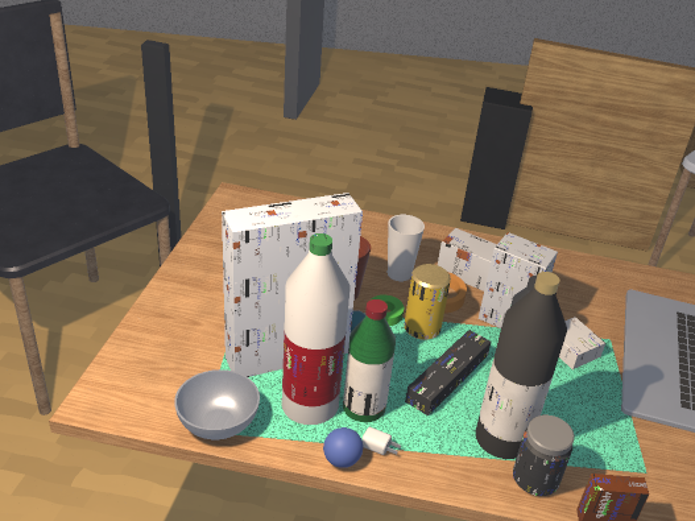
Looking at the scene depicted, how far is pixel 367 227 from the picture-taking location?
64.82 inches

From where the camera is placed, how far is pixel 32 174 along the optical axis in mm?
2093

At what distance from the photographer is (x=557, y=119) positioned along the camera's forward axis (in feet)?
8.703

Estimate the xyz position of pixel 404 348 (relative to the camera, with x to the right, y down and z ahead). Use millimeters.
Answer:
(97, 151, 1354)

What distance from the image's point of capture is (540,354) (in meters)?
1.044

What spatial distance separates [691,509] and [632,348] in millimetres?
333

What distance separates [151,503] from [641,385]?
3.786ft

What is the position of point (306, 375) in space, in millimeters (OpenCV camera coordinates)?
(-58, 164, 1143)

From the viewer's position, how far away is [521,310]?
3.427 feet

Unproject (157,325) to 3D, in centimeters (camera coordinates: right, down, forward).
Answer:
(-31.6, 10.8, 136.3)

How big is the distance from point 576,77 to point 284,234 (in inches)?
68.59

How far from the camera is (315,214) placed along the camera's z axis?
115.2cm

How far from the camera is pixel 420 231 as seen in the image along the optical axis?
56.84 inches

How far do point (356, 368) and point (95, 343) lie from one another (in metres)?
1.327

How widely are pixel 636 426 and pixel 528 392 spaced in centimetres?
27.8

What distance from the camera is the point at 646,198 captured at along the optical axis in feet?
8.982

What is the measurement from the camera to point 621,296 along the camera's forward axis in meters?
1.522
